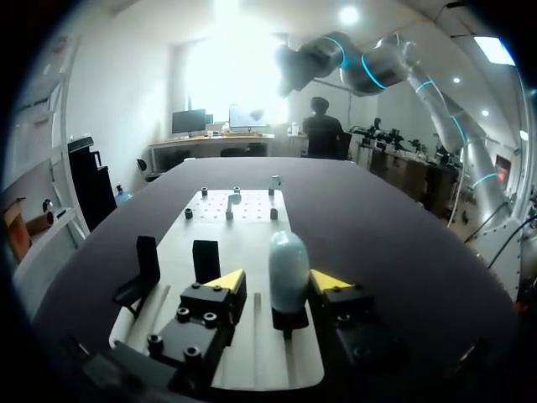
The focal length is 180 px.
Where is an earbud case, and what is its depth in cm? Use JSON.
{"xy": [287, 264], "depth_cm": 9.1}
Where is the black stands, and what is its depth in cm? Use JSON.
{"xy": [149, 260], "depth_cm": 11.9}
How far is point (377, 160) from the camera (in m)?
1.750
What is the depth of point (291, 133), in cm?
218.1
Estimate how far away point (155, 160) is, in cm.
202.6
